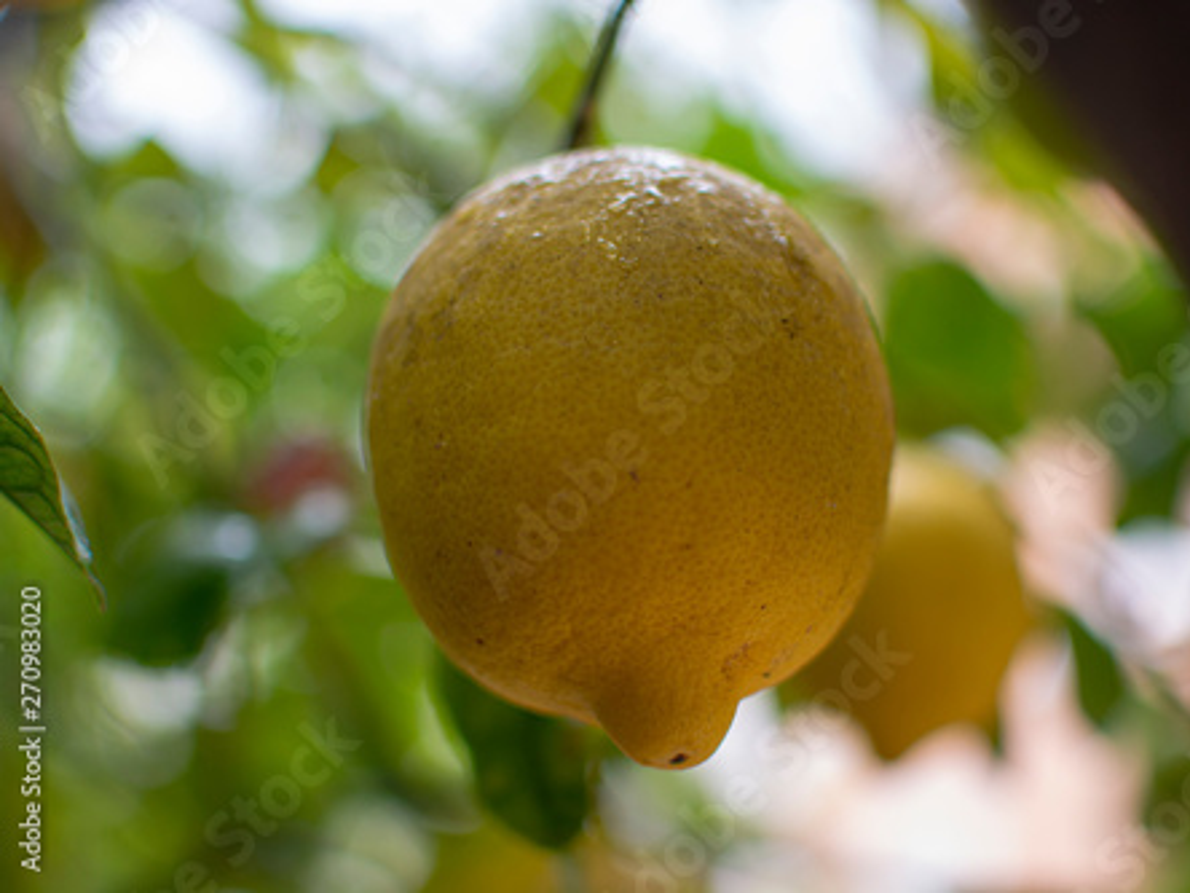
Estimate the camera's range to the ripe lemon at pixel (631, 443).
A) 0.338 m
B) 0.233 m
B)
What's the actual width across the ripe lemon at pixel (631, 443)?
A) 0.068 m
B) 0.148 m
A)
Tell me the distance from the viewpoint to the lemon leaf at pixel (523, 762).
A) 0.312 m
B) 1.189 m
C) 0.609 m
A)
